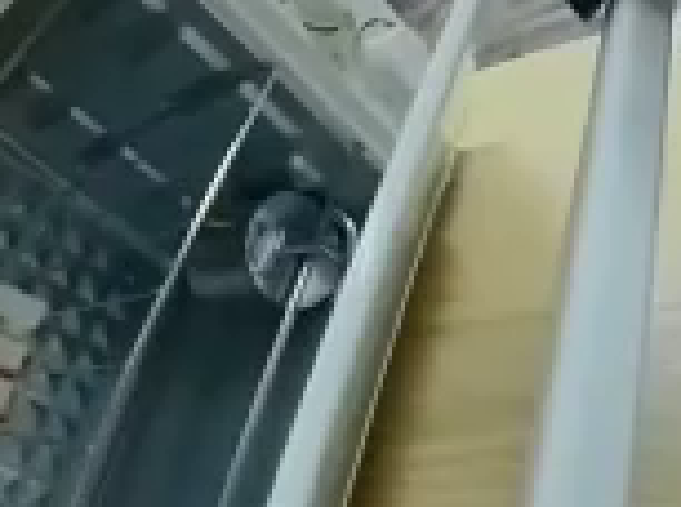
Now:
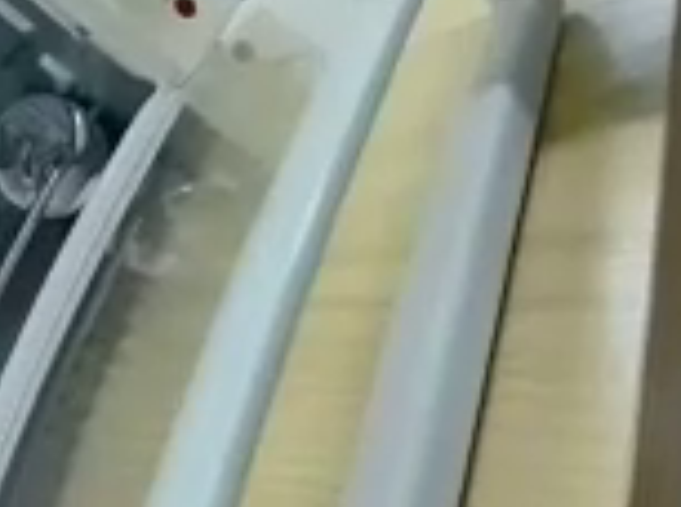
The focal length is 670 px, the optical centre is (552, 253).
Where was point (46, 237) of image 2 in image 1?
[303, 330]
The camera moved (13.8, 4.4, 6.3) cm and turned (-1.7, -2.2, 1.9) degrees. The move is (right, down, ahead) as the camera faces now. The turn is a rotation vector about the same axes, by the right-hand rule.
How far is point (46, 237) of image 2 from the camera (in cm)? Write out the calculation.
Match in image 1: (303, 330)
Lens distortion: too large to triangulate
Depth by eye ≈ 30.2 cm
